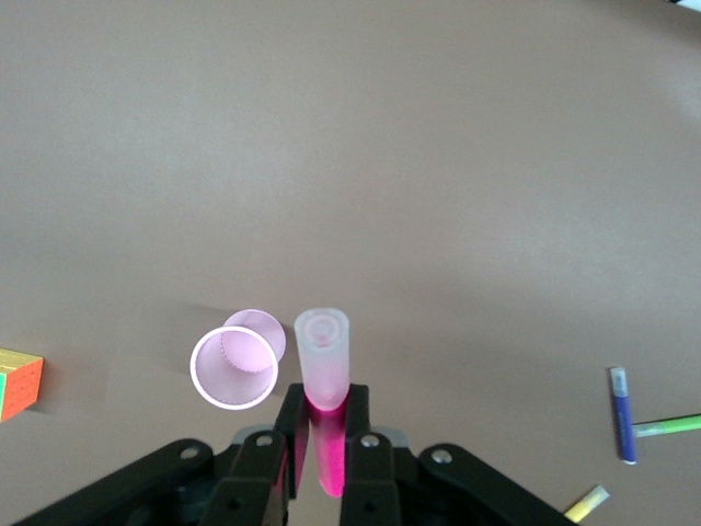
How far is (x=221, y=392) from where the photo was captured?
0.459 meters

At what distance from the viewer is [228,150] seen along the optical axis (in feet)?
1.659

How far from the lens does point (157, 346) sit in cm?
53.0

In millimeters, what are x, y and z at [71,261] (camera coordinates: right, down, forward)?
(-345, -8, 516)

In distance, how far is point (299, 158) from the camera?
0.509m

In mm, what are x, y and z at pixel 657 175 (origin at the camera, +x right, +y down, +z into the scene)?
(376, -114, 520)

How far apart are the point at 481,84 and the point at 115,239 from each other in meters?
0.479

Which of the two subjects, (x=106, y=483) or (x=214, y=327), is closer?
(x=106, y=483)

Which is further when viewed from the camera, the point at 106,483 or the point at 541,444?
the point at 541,444

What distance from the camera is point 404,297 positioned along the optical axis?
0.530 metres

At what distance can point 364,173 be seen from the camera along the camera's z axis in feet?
1.681

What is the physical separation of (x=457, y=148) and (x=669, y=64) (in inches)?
10.74

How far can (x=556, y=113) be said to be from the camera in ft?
1.669

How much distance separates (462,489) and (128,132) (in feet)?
1.775

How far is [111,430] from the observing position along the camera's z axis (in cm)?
54.1

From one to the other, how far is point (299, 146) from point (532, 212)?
11.66 inches
